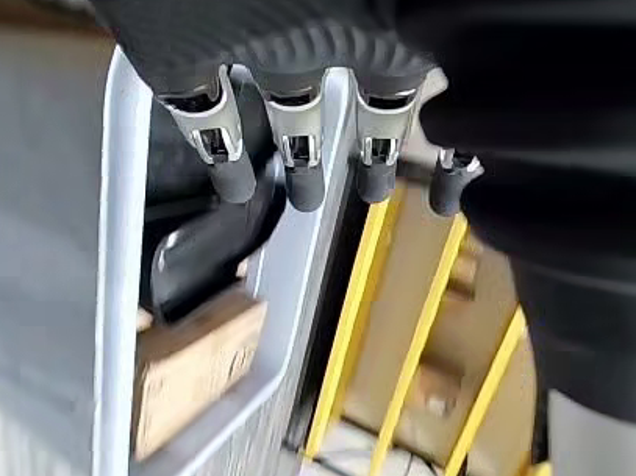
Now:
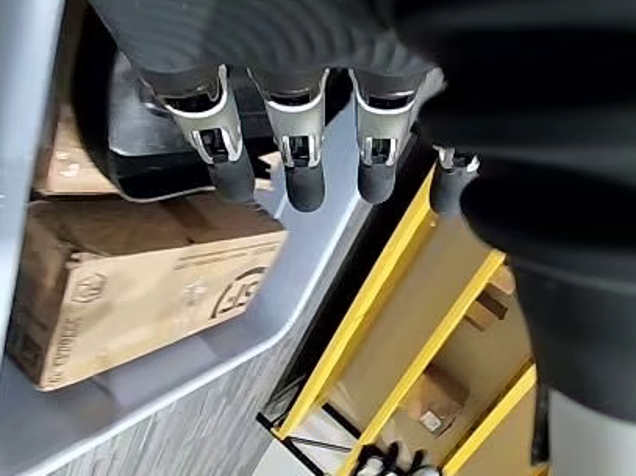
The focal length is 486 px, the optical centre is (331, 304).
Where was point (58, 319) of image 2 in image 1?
[141, 411]
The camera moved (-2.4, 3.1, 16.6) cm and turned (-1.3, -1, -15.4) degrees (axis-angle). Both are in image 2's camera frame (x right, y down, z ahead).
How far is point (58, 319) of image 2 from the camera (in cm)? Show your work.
Same point in image 1: (141, 411)
Lens distortion: small
With the camera's turn undone = (141, 411) rotated by (1.3, 1, 15.4) degrees = (131, 346)
Shift in x = 131 - 58 = 73 px
Pixels from centre = 131 - 331 = -200 px
Depth = (focal length × move right - pixels from centre × move ahead) / shift = (486 × (-2.4) - (-200) × 16.6) / 73 = (-1166.4 - (-3320)) / 73 = 2153.6 / 73 = 29.5 cm
